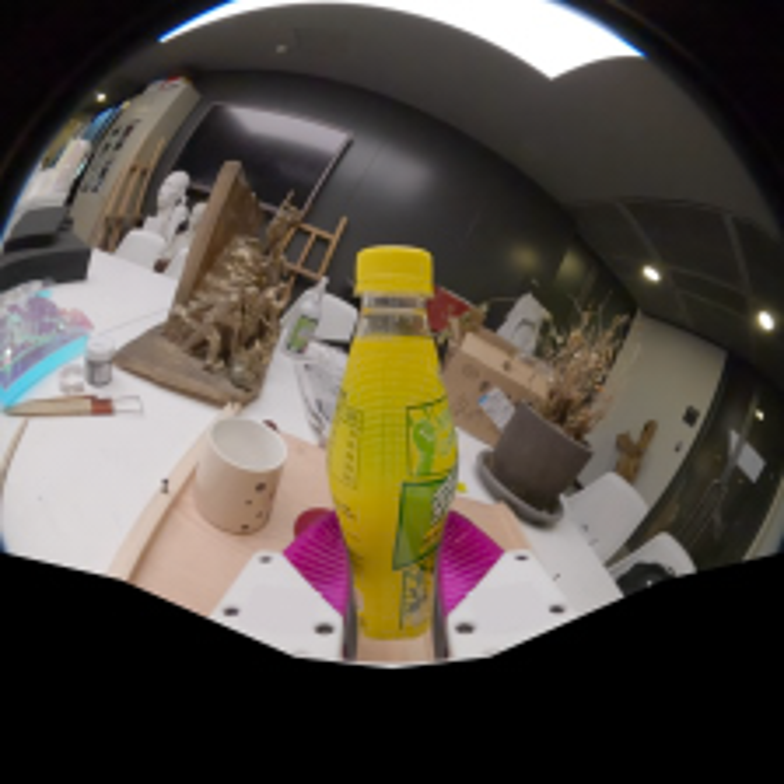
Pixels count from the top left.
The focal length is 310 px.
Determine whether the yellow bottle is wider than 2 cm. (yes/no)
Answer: yes
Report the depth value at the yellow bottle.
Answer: roughly 9.9 cm
